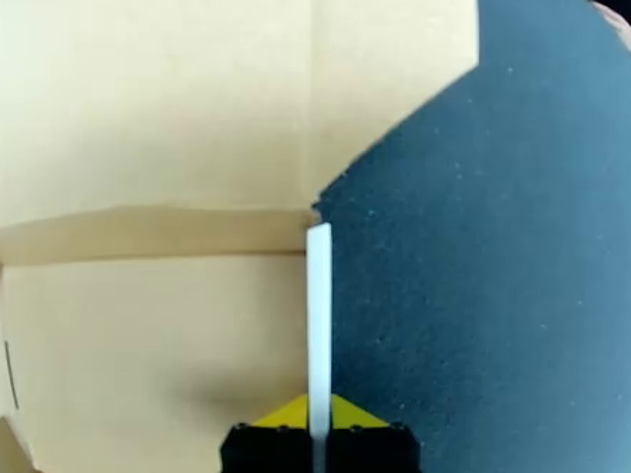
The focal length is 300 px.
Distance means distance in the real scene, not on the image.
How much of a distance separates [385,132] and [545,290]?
4.08 inches

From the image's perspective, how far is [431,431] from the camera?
0.097 meters

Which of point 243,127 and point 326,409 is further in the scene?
point 243,127

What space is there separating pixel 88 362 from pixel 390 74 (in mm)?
195

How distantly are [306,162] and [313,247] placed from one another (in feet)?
0.164

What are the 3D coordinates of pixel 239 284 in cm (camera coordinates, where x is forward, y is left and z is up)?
(10.7, 2.8, -1.7)

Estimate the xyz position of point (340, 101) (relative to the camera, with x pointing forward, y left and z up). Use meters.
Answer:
(0.118, -0.010, 0.058)

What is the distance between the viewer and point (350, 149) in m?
0.118

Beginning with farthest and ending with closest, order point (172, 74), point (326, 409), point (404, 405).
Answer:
point (172, 74)
point (404, 405)
point (326, 409)

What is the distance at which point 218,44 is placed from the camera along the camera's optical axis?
124mm

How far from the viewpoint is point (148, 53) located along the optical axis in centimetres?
12.5

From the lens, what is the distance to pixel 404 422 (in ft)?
0.322

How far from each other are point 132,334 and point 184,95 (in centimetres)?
10.8

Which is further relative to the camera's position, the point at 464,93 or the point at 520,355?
the point at 464,93

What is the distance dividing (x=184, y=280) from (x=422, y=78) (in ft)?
0.464

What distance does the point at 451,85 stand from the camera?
126mm

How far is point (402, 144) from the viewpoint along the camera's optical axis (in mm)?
119

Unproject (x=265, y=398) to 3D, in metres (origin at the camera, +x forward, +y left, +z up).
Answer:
(0.099, 0.019, -0.060)

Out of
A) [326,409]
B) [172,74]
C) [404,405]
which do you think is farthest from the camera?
[172,74]

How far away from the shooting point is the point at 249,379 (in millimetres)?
100

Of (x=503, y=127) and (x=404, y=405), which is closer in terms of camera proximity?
(x=404, y=405)

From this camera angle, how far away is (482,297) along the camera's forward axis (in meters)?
0.108

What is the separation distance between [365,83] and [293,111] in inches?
1.50
